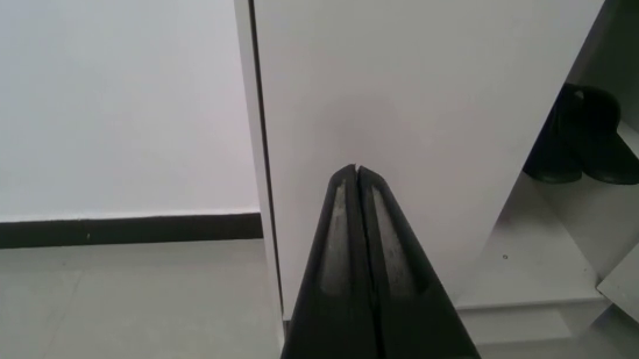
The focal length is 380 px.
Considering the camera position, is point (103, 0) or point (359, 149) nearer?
point (359, 149)

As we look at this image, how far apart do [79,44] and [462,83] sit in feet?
1.591

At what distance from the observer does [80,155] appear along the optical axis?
61.4cm

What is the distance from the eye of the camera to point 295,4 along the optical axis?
228mm

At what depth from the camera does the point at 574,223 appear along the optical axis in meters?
0.595

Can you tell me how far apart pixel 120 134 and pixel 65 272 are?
0.991ft

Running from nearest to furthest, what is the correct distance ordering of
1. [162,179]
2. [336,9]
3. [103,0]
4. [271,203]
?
[336,9] < [271,203] < [103,0] < [162,179]

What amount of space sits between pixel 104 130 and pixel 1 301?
0.363m

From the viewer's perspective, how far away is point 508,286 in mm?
538

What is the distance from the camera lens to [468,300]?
0.521m

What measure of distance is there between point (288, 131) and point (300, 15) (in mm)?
82

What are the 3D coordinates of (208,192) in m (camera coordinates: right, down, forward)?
(-0.195, 0.023, 0.678)

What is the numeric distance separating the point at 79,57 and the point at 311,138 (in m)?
0.406

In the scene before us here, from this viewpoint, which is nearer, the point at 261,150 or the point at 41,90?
the point at 261,150

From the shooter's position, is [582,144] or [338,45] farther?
[582,144]

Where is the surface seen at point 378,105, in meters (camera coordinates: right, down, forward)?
(0.043, -0.054, 0.280)

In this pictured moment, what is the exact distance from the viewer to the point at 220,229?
72.6 centimetres

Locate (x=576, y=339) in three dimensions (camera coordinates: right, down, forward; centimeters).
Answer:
(42.7, 26.7, 61.4)

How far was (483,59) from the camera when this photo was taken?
266 mm

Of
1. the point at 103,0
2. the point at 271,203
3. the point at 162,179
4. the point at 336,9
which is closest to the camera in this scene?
the point at 336,9

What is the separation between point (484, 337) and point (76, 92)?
72.7 cm

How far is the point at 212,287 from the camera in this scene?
67.5 centimetres

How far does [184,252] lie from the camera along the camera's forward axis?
2.393 ft
